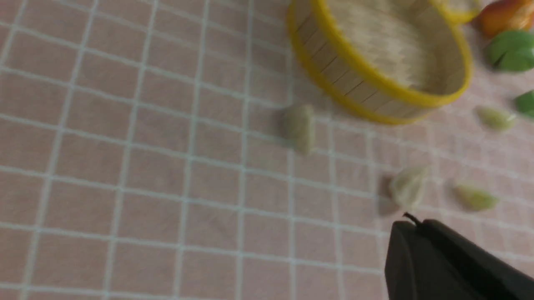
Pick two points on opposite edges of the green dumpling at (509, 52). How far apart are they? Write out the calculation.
True span ≈ 6.2 cm
Opposite edges: (509, 30), (509, 71)
Span in the image = 71 − 30 = 41 px
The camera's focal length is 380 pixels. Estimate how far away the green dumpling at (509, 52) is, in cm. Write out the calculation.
Depth = focal length × true span ÷ span in the image = 380 × 6.2 ÷ 41 = 57.5 cm
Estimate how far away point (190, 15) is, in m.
0.389
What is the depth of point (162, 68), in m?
0.348
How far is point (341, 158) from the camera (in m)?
0.405
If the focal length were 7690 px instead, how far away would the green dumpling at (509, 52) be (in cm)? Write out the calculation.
Depth = focal length × true span ÷ span in the image = 7690 × 6.2 ÷ 41 = 1162.9 cm
